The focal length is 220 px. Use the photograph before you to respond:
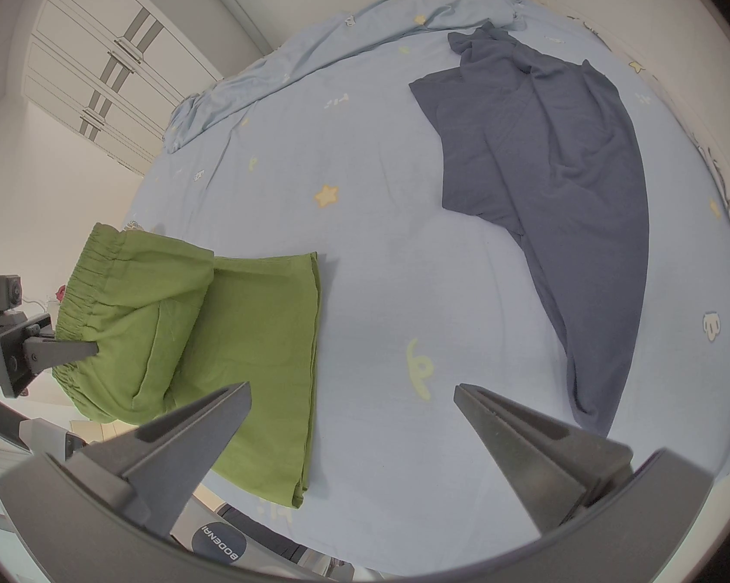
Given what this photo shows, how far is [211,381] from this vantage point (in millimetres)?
237

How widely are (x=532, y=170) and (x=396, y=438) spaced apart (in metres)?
0.29

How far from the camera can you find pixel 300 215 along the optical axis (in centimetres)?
28.1

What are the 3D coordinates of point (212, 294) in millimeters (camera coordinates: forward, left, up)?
(283, 221, -6)

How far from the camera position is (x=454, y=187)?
0.21 metres

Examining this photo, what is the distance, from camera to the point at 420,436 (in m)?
0.17

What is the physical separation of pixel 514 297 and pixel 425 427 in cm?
13.5

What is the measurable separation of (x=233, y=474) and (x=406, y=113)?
1.765 feet

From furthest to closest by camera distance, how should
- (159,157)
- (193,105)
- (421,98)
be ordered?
(159,157)
(193,105)
(421,98)

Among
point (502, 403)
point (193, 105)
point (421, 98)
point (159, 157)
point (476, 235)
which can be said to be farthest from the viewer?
point (159, 157)

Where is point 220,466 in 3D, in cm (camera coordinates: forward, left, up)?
(20.3, 17.4, -22.3)

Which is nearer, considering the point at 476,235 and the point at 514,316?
the point at 514,316

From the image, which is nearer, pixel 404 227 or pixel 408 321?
pixel 408 321

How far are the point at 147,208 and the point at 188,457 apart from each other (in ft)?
3.25

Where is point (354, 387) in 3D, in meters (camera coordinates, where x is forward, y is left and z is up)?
(0.202, 0.009, -0.090)

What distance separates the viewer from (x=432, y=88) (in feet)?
0.87

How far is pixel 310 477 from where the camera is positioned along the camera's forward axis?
188 mm

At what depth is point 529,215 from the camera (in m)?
0.17

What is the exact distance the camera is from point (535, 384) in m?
0.15

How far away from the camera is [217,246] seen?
32.6 centimetres

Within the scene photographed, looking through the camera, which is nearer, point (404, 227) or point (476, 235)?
point (476, 235)

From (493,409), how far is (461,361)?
117 mm

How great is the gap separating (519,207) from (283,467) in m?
0.35
